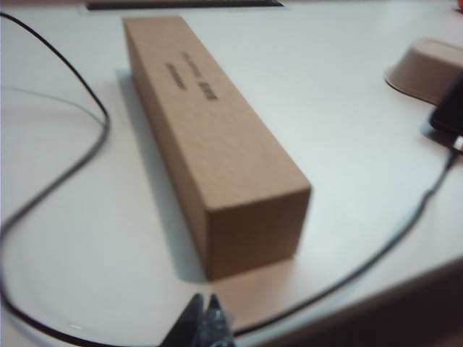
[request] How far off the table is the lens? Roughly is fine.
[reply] about 199 millimetres
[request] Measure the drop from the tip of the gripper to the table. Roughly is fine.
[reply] about 107 millimetres
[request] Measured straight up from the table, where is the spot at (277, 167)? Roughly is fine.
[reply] about 69 millimetres
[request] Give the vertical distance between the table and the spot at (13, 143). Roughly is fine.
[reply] about 0 millimetres
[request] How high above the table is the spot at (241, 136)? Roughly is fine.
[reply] about 69 millimetres
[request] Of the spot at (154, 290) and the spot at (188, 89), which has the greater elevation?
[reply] the spot at (188, 89)
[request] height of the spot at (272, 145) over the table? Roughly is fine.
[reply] about 69 millimetres
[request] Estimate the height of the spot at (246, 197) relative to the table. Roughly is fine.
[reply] about 69 millimetres
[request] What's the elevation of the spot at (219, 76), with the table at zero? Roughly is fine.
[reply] about 69 millimetres
